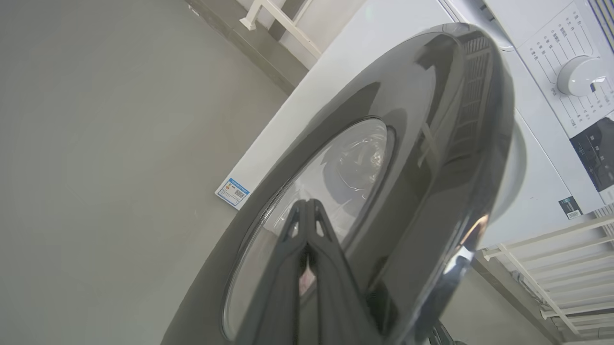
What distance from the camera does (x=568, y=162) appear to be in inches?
16.85

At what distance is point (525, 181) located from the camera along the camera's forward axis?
1.528 ft

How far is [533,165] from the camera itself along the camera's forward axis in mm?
445

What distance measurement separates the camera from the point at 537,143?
42.4 cm

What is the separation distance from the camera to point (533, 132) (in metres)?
0.415
